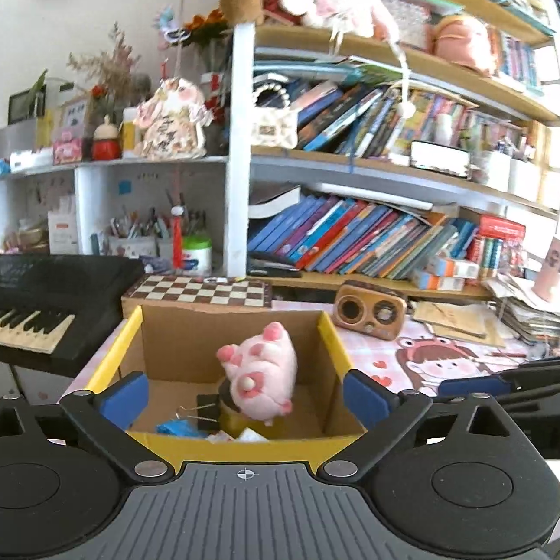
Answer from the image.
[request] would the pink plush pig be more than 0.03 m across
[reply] Yes.
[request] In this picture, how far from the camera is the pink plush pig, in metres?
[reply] 0.305 m.
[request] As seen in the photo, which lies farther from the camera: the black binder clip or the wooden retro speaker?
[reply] The wooden retro speaker.
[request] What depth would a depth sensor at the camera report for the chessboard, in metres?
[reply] 0.623 m.
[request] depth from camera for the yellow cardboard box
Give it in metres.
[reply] 0.357 m.
